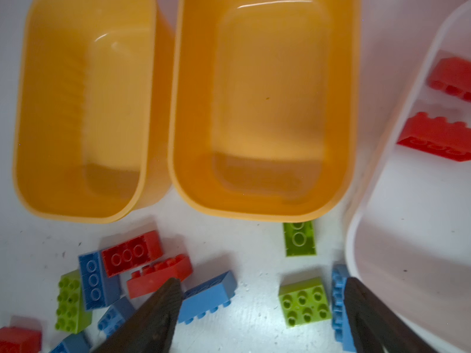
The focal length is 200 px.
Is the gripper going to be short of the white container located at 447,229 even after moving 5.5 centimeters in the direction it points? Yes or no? yes
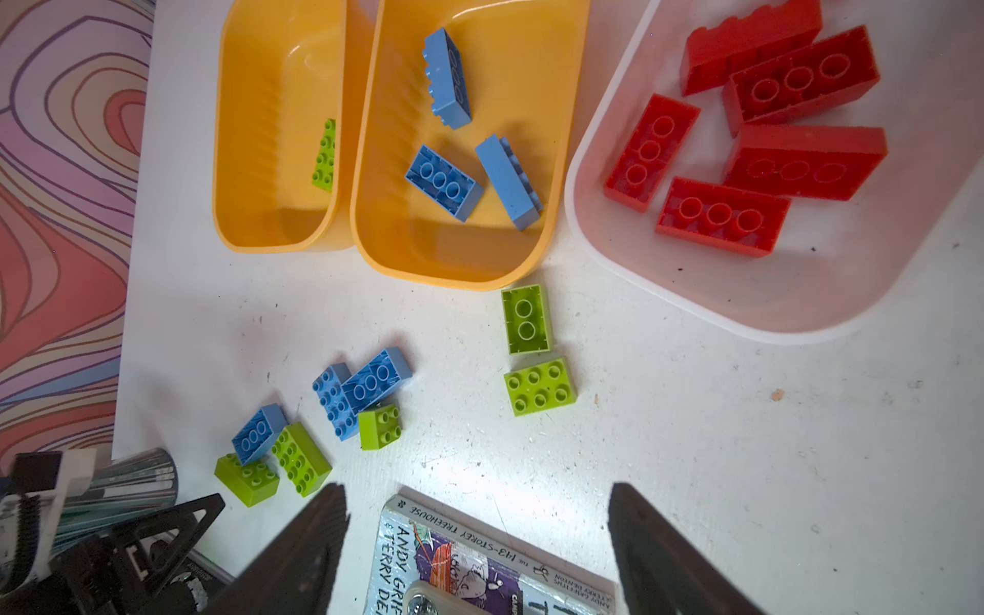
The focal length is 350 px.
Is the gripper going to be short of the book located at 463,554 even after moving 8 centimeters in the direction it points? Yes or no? yes
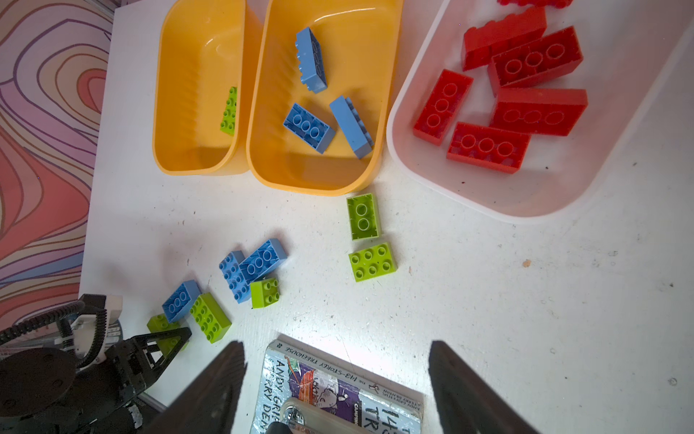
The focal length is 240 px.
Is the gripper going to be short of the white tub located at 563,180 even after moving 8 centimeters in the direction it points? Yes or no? yes
